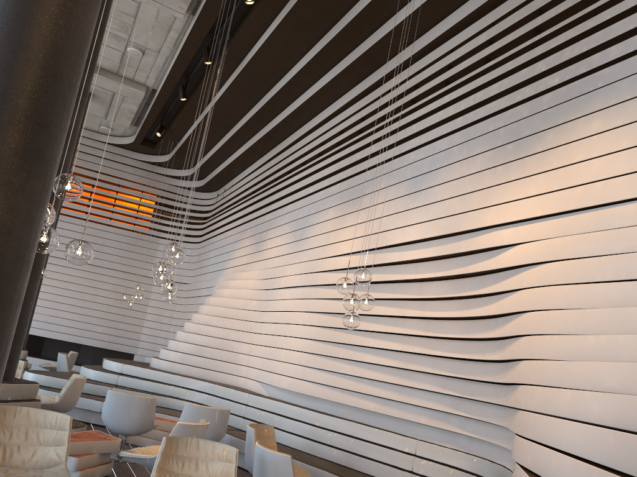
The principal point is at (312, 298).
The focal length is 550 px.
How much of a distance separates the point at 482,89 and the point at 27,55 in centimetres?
444

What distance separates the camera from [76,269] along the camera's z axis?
13.7 m

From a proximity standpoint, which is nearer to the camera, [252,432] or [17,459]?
[17,459]

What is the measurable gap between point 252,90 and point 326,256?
12.3 ft

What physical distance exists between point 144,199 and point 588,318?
41.6 feet

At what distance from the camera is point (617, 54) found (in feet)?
12.6

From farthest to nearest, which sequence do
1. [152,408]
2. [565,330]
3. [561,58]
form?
[152,408]
[561,58]
[565,330]

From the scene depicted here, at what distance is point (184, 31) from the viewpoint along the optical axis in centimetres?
852

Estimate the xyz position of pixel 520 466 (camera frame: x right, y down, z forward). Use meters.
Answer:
(1.40, 1.13, 3.68)

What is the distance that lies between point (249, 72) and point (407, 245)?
4633 millimetres

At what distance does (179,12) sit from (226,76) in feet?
5.00

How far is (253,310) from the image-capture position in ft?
29.4

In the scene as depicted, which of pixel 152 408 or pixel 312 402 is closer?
pixel 152 408

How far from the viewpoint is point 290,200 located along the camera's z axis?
880cm

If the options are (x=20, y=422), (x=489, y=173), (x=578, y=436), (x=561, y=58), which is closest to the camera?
(x=578, y=436)

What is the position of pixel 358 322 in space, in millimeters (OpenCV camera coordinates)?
(417, 227, 4985)

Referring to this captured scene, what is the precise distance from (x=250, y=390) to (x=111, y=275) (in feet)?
23.1

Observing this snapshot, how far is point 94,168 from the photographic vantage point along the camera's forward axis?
13.8 m

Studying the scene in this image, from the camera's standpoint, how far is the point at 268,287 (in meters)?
8.76

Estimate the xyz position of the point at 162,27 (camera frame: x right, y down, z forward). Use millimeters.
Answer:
(-2327, -4204, 8502)

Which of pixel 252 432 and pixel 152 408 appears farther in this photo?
pixel 152 408

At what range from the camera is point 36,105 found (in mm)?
1805

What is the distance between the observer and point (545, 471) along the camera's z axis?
3135mm
